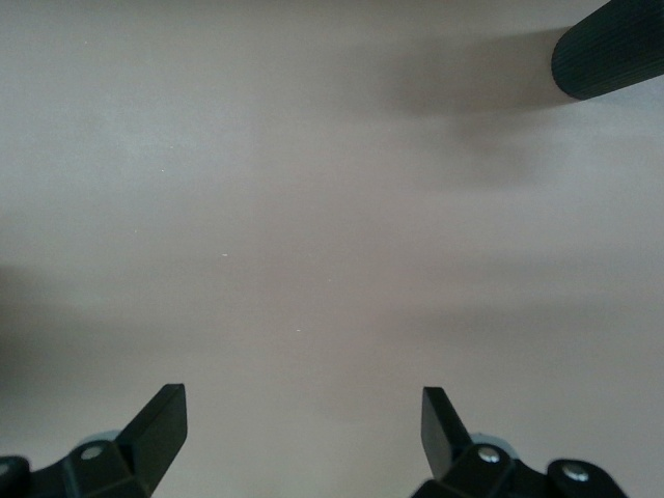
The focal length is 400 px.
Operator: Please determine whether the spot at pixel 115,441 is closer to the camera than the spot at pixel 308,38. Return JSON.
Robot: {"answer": true}
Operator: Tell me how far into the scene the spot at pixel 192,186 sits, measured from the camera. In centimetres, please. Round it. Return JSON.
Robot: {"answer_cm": 56}
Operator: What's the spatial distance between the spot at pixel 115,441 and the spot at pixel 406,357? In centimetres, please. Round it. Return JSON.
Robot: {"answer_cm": 52}
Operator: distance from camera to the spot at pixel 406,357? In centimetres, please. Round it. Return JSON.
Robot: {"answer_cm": 60}
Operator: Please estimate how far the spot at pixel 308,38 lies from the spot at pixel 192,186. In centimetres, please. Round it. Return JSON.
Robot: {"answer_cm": 25}
